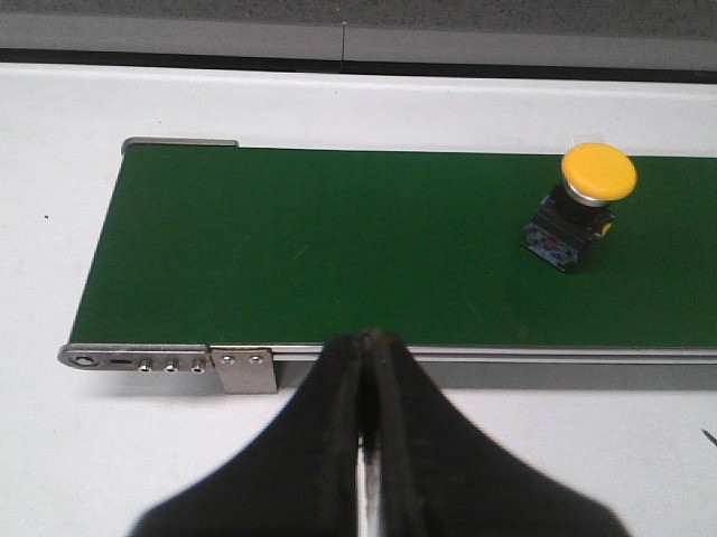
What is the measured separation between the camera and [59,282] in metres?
0.39

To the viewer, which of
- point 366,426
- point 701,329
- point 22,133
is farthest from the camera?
point 22,133

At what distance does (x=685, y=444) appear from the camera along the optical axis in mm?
354

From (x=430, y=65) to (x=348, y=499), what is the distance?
1.694 ft

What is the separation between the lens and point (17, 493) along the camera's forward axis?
1.037 ft

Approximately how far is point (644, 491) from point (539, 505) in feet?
1.11

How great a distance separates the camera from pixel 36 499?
31.5cm

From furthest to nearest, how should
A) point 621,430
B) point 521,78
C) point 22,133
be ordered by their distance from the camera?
1. point 521,78
2. point 22,133
3. point 621,430

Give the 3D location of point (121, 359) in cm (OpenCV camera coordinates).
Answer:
(-13.0, 6.3, 30.1)

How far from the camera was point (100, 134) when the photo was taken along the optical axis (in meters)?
0.47

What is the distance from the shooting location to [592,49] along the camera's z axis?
520 millimetres

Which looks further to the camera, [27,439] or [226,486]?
[27,439]

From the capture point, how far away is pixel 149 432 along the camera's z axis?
340 millimetres

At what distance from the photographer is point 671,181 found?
0.39 metres

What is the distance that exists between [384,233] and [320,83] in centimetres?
23.5

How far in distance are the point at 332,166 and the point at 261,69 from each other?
0.21 metres

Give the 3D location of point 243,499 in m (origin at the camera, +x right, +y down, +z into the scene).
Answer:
(-0.013, 0.028, 0.061)

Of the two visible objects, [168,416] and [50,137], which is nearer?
[168,416]

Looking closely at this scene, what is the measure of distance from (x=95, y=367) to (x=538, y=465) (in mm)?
268

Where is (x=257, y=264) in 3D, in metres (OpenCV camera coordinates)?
(-0.062, 0.013, 0.333)

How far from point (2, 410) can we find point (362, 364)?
33.3 cm

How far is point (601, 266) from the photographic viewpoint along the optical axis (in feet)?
1.12

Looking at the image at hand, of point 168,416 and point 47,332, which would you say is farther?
point 47,332
